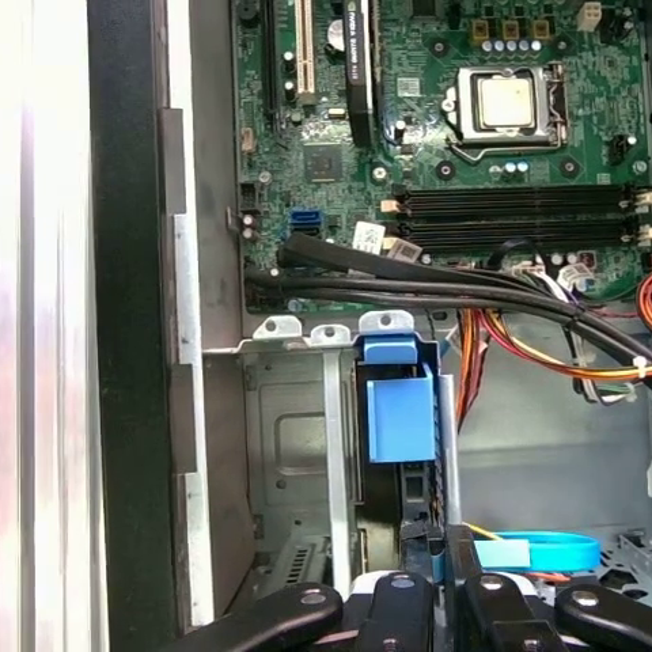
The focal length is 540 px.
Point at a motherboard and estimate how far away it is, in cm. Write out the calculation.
Pixel: (429, 132)
Edge pixels: (238, 148), (648, 148)
Size in the image = 648 - 238 = 410 px
True size ≈ 24.7 cm
Distance = focal length * true size / size in the image = 540 * 24.7 / 410 = 32.5 cm
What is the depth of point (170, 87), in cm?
16.1
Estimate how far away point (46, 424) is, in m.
0.318
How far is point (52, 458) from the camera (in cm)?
31.7
